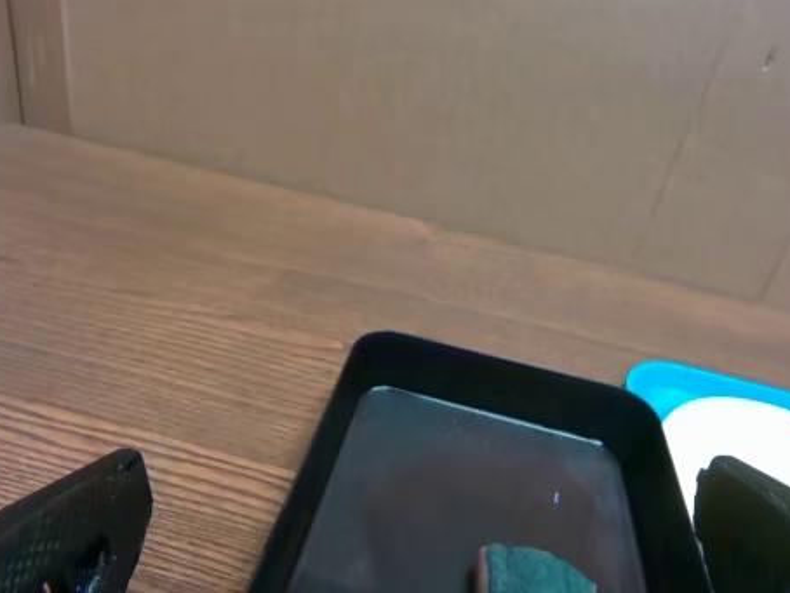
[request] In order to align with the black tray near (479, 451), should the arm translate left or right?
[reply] right
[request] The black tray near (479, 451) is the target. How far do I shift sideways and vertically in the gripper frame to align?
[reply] right: 0.033 m, down: 0.168 m
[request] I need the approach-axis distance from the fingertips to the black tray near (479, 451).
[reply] about 0.189 m
